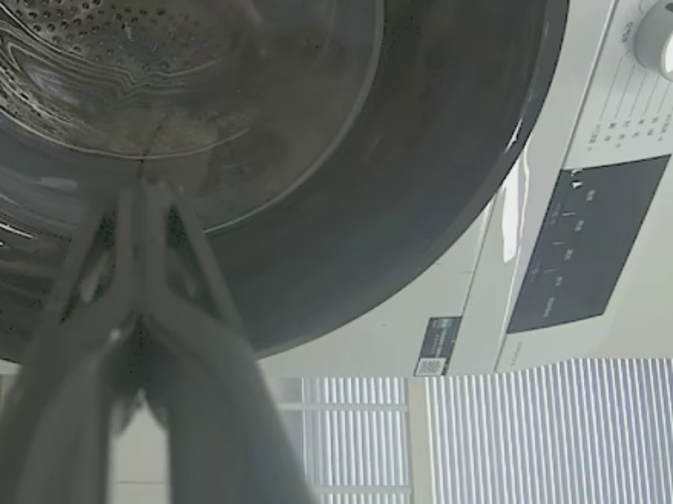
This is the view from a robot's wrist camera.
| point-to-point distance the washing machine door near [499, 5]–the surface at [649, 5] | 0.125 m |
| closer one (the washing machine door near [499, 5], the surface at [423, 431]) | the washing machine door near [499, 5] |
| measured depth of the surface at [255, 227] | 0.518 m |
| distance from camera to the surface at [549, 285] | 0.639 m |
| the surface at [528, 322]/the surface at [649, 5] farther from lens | the surface at [528, 322] |
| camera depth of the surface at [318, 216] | 0.511 m |
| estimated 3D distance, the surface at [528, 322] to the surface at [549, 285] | 0.038 m |
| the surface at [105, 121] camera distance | 0.507 m |
